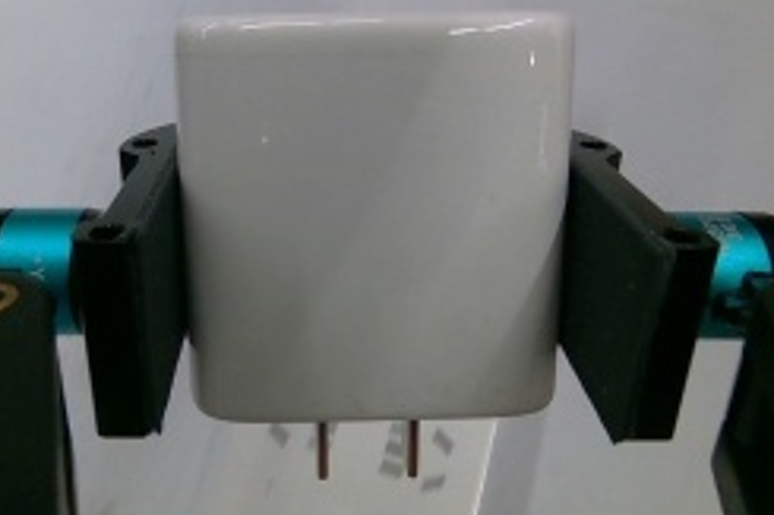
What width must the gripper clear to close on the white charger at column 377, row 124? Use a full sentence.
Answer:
A grasp on the white charger at column 377, row 124 requires a jaw opening of about 4.5 centimetres.
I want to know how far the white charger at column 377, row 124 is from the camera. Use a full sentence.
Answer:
From the lens, the white charger at column 377, row 124 is about 8.0 centimetres away.
